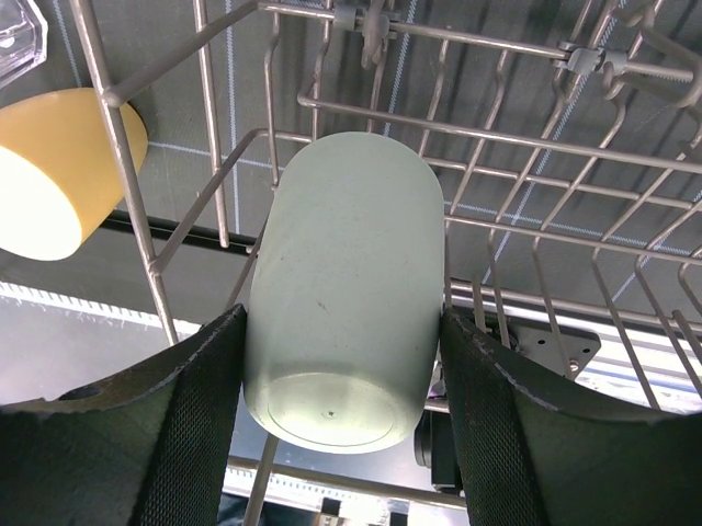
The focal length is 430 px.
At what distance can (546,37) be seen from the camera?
232 millimetres

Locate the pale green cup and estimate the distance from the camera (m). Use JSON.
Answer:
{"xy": [346, 273], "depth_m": 0.124}

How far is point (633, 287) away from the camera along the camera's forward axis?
333 mm

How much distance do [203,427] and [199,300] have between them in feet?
1.120

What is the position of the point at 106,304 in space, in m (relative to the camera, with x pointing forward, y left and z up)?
(0.445, 0.257, -0.043)

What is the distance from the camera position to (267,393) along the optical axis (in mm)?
120

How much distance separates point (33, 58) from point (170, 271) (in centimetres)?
19.0

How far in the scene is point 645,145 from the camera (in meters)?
0.261

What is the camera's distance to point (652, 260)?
31.6 cm

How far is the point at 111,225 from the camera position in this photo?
380mm

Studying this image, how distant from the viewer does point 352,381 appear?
4.42 inches

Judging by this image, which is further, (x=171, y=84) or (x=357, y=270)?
(x=171, y=84)

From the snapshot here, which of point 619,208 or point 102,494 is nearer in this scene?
point 102,494

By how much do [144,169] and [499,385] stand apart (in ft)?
1.067

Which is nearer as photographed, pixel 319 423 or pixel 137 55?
pixel 319 423

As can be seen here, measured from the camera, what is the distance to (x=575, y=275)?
0.335 metres

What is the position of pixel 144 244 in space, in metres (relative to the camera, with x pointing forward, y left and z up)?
(0.145, 0.071, 0.006)

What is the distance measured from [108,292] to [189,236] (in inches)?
5.01
